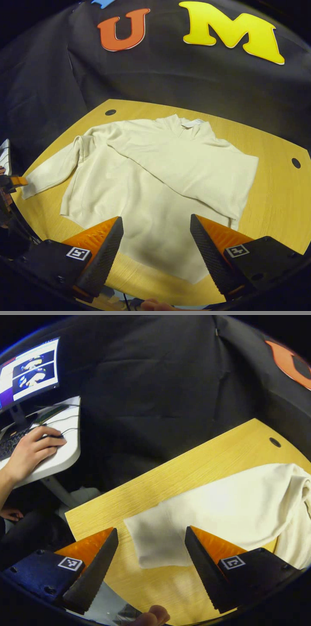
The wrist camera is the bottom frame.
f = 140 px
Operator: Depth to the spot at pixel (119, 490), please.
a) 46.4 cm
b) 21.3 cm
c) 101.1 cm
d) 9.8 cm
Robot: b) 21.3 cm
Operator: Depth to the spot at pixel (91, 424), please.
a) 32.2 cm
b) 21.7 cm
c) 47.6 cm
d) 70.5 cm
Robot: d) 70.5 cm
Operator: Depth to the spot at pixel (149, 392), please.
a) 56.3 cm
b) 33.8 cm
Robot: a) 56.3 cm
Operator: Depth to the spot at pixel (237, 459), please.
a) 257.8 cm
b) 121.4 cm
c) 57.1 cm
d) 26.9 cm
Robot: d) 26.9 cm
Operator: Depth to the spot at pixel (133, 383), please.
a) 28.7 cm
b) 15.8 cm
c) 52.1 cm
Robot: c) 52.1 cm
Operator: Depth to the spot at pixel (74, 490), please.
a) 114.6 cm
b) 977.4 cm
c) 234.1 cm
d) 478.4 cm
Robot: a) 114.6 cm
